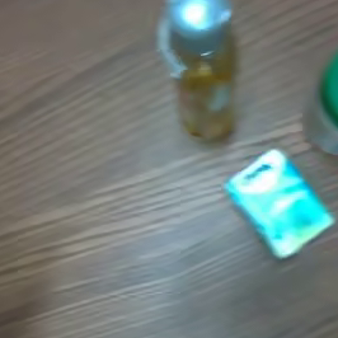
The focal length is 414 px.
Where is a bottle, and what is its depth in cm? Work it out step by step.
Position in the image: (200, 63)
Edges: (166, 64), (234, 57)
Apparent size = sqrt((234 - 166)^2 + (64 - 57)^2) = 68 px
Actual size: about 4.0 cm
Depth = focal length * actual size / apparent size = 414 * 4.0 / 68 = 24.4 cm
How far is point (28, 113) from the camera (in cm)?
38.0
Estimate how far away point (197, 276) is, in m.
0.346
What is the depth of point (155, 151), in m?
0.363
